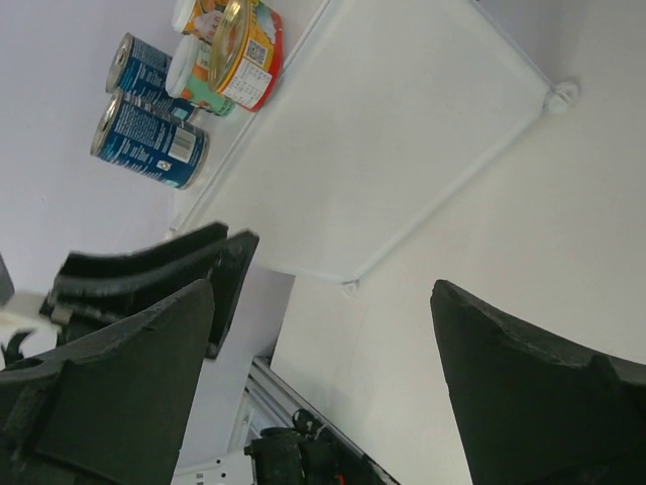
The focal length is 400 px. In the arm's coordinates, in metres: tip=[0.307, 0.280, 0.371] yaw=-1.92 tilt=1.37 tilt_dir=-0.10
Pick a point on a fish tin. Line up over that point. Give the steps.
Fish tin: at (139, 136)
Where the gripper would land: (621, 346)
Gap right in the picture ≈ -0.303 m
Gap up in the picture ≈ 0.228 m
Picture right, in the arm's axes = (cos(yaw), sin(yaw)) = (cos(-1.92), sin(-1.92)) = (-0.342, -0.940)
Picture up, in the arm's axes = (-sin(yaw), cos(yaw)) = (0.940, -0.342)
Move = gap right * picture right + gap up * picture up = -0.303 * (-0.342, -0.940) + 0.228 * (0.940, -0.342) = (0.318, 0.207) m
Goal = tip + move = (0.307, 0.280) + (0.318, 0.207) = (0.625, 0.487) m
Length of the move = sqrt(0.318^2 + 0.207^2) = 0.379 m
Lined up to begin with (within 0.02 m)? 0.379 >= 0.02, so no
